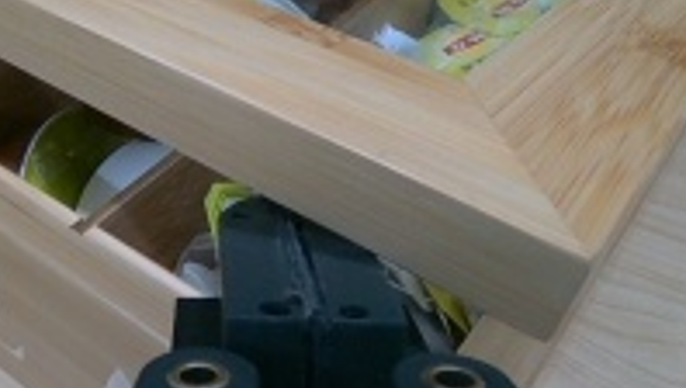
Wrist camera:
(1) Distance of pixel (278, 88) relative to the tea box lid near (216, 81)? Tell me briefly.
Solution: Best guess: 0.3 in.
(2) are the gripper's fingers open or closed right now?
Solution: closed, fingers together
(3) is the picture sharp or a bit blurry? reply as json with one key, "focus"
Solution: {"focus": "a bit blurry"}
(4) Does the gap between the lens and pixel (320, 379) exceed 5 in? Yes or no?
Solution: No.
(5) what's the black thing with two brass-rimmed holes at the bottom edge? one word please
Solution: gripper
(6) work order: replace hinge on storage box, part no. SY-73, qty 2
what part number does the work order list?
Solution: SY-73
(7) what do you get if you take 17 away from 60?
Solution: 43
